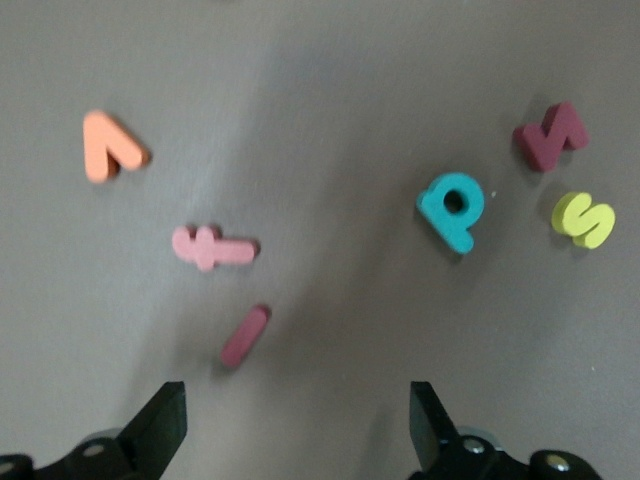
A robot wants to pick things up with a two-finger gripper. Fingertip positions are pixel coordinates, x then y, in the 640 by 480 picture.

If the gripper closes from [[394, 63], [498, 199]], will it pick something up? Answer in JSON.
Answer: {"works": false, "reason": "slips"}

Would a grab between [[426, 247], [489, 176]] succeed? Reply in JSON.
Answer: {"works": true}

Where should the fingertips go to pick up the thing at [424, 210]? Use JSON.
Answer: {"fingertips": [[416, 247], [496, 171]]}

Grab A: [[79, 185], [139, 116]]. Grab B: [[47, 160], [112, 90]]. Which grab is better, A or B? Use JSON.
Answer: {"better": "A", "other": "slips"}

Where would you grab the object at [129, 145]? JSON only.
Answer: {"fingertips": [[102, 205], [120, 89]]}

